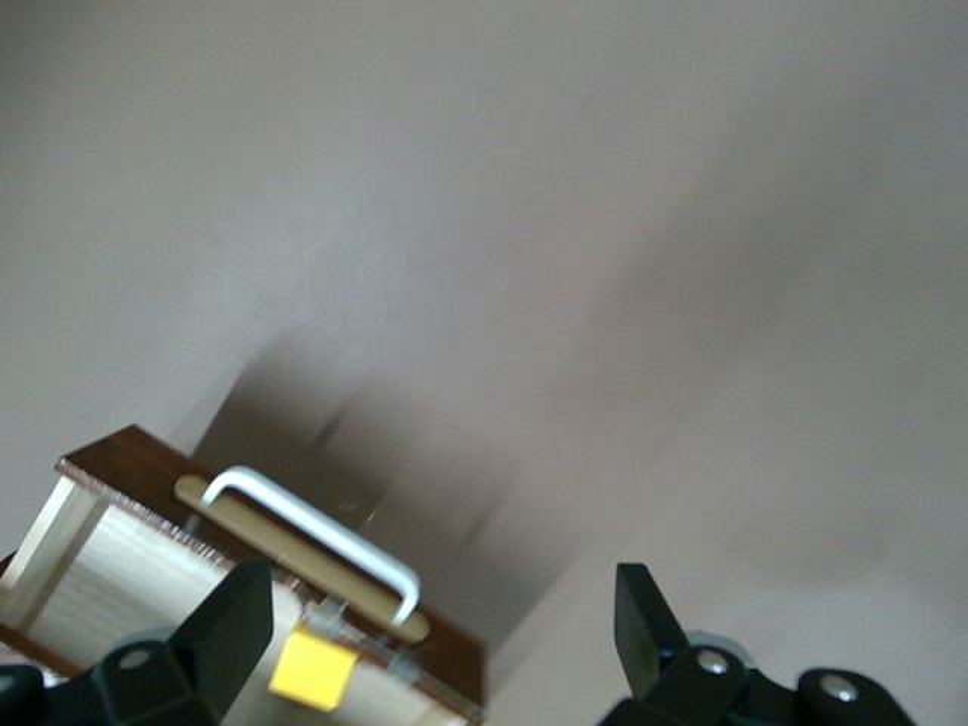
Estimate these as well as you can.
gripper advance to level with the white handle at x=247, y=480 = 23.6 centimetres
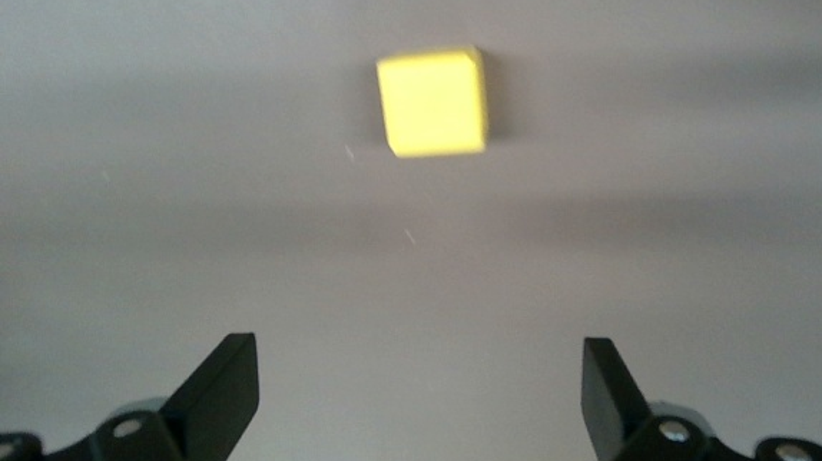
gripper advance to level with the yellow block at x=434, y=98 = 13.1 centimetres
